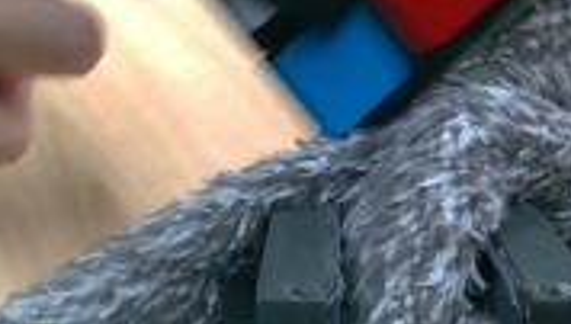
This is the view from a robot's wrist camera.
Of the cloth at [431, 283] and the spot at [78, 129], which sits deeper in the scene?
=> the spot at [78, 129]
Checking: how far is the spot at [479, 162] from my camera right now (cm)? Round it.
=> approx. 9 centimeters
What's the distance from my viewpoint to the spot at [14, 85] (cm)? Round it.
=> approx. 18 centimeters
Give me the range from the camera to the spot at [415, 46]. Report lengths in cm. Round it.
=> approx. 9 centimeters
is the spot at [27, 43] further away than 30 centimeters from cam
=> no
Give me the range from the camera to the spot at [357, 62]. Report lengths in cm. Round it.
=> approx. 9 centimeters
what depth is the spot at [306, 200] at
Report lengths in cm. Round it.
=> approx. 10 centimeters
